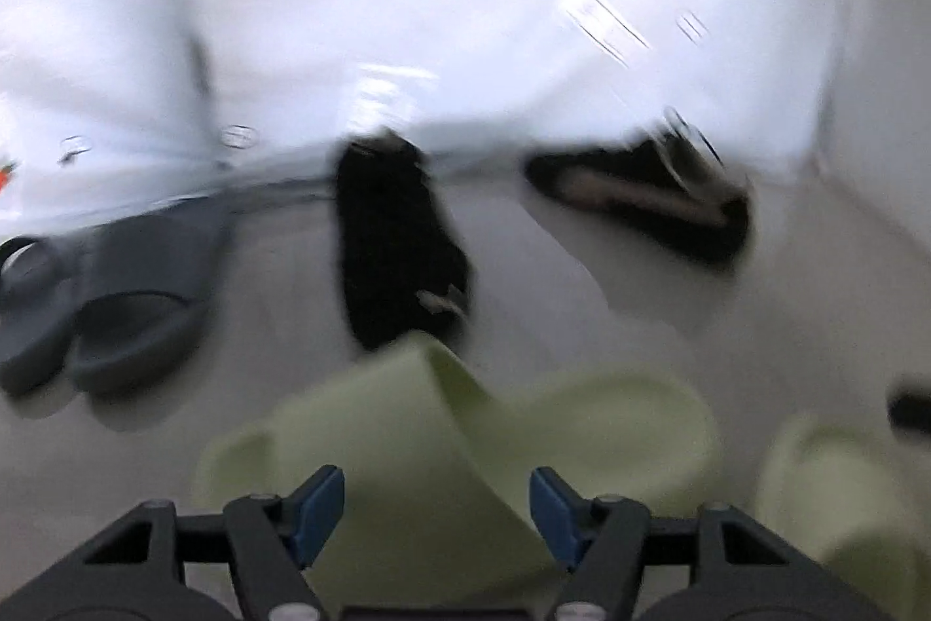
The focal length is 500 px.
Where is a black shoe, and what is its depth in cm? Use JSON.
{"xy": [406, 274], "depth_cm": 30.4}
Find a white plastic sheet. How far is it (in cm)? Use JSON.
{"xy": [166, 40], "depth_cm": 34.5}
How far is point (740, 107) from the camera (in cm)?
50.0
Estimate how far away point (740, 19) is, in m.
0.414
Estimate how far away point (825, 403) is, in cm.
26.2
